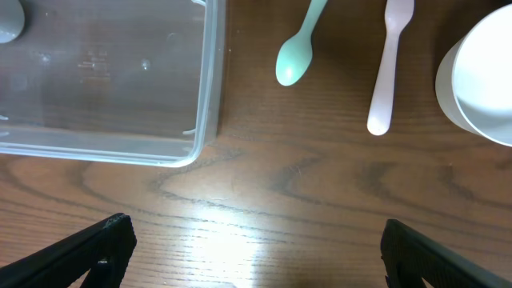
Query: What sign is the white bowl at <480, 76>'s horizontal offset from centre if leftward counts as positive, negative or positive?
Result: negative
Query: If a hook dragged the white bowl at <480, 76> horizontally until it reached the nearer side edge of the picture, would it move right or left?
Result: right
